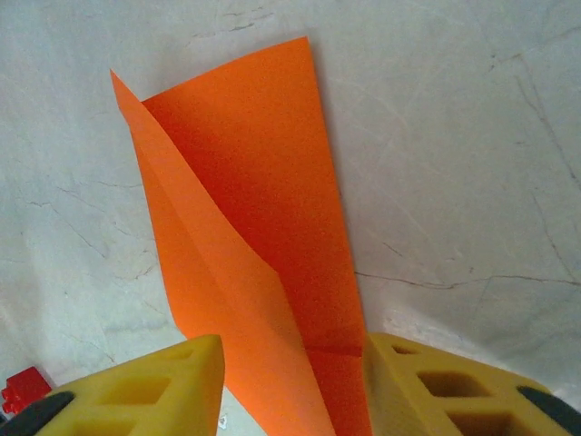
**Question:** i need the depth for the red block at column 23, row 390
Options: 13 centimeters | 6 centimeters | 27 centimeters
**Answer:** 27 centimeters

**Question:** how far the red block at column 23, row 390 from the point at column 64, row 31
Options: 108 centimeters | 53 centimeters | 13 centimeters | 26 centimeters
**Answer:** 26 centimeters

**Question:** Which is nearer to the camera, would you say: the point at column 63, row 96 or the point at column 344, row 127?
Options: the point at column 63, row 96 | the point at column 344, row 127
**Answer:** the point at column 344, row 127

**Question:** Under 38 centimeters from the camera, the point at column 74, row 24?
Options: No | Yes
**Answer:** Yes

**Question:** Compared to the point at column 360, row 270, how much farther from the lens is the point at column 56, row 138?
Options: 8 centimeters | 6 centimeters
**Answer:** 8 centimeters

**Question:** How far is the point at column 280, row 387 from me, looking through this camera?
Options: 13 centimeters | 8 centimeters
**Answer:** 13 centimeters

